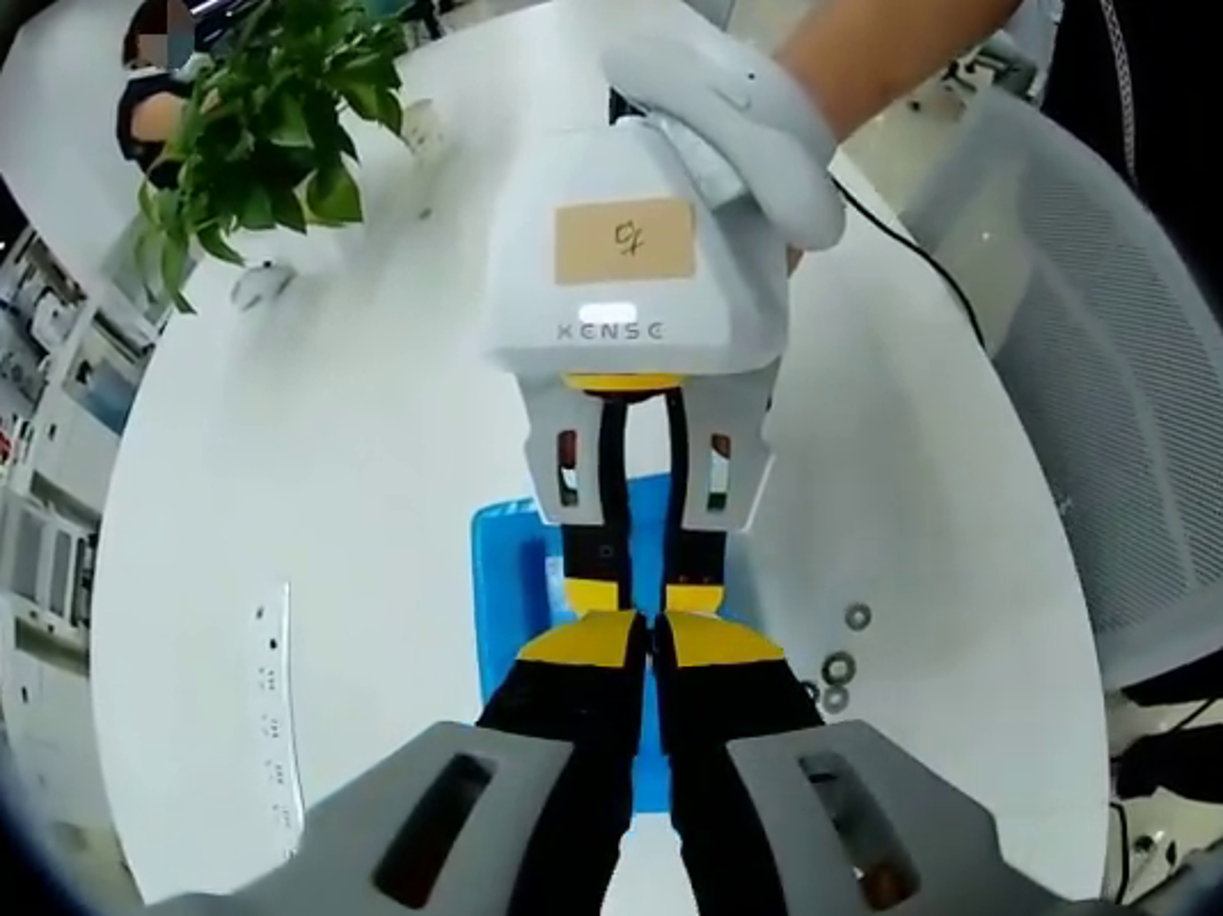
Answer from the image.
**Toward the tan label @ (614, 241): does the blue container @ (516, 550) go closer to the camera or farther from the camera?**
closer

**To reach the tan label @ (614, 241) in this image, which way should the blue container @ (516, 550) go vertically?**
up

